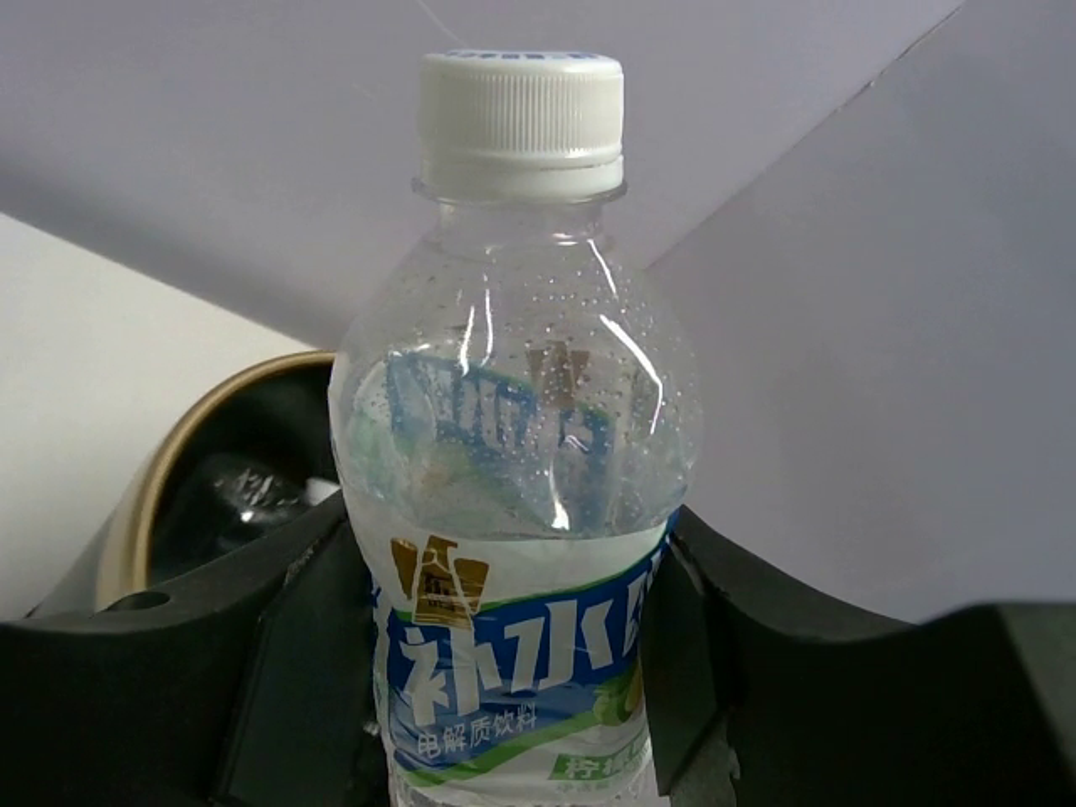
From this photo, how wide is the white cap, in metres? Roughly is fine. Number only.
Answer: 0.02
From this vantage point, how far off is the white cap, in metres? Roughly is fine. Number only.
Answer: 0.08
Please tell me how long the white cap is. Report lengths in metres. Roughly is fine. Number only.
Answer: 0.03
